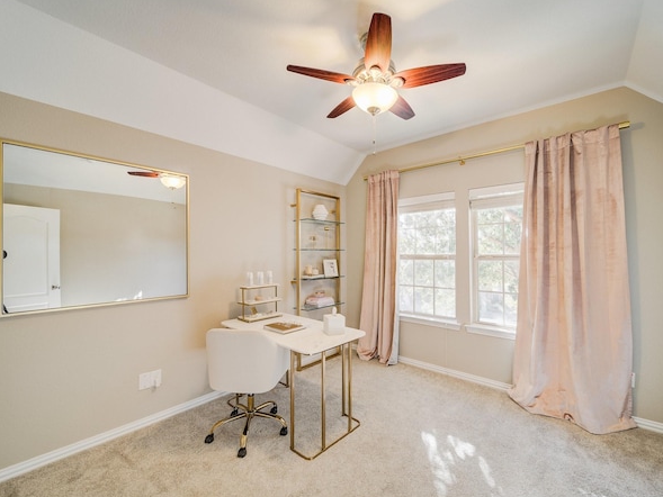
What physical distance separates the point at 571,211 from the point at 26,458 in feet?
14.0

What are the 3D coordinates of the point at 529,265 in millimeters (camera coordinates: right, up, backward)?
(1784, -162, -2511)

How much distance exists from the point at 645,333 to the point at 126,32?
13.6 ft

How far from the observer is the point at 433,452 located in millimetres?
1895

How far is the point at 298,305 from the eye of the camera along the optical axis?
3.37 metres

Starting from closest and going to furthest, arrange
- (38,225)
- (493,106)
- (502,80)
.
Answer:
(38,225)
(502,80)
(493,106)

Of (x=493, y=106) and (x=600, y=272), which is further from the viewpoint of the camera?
(x=493, y=106)

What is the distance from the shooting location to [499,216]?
2.91 metres

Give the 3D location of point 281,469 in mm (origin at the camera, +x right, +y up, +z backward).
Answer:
(-310, -1399, -1767)

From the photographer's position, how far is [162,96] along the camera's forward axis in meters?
2.25

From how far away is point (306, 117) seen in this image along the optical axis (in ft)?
9.47

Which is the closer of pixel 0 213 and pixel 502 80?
pixel 0 213

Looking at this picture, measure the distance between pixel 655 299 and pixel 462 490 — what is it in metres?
2.03

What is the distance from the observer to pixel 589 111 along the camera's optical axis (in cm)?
238

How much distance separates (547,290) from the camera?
244cm

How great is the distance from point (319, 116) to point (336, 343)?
7.12ft

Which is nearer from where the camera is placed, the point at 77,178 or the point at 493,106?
the point at 77,178

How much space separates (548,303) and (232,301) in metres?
2.91

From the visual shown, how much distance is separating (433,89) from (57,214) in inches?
115

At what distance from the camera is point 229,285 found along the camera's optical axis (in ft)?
9.35

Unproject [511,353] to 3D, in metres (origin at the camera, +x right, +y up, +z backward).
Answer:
(1.76, -1.03, -2.70)

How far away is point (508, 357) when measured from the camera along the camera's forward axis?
2720mm

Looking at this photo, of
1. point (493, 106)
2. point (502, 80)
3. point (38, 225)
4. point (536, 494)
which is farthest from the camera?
point (493, 106)
